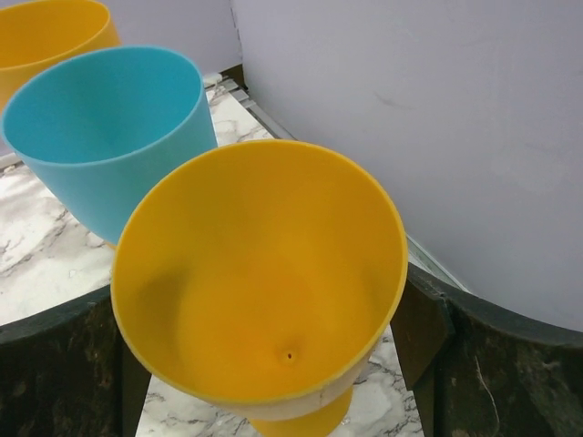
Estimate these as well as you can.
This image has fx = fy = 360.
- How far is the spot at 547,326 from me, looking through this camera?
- The spot at 547,326 is at a depth of 7.9 centimeters.
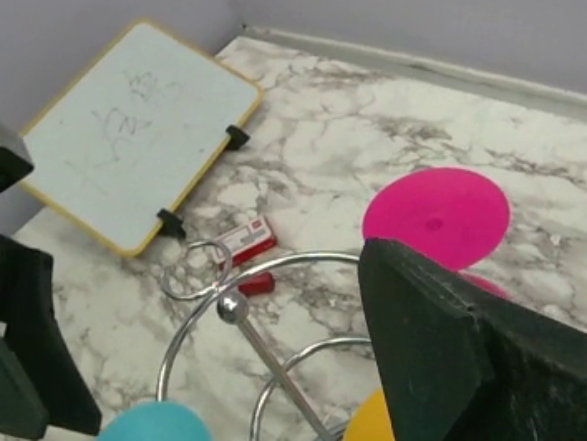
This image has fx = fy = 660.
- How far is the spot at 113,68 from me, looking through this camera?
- The spot at 113,68 is at a depth of 81.8 centimeters.
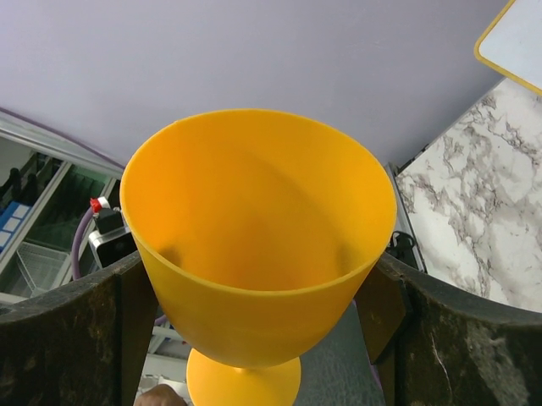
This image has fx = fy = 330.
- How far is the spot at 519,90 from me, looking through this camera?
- The spot at 519,90 is at a depth of 52.5 centimeters.
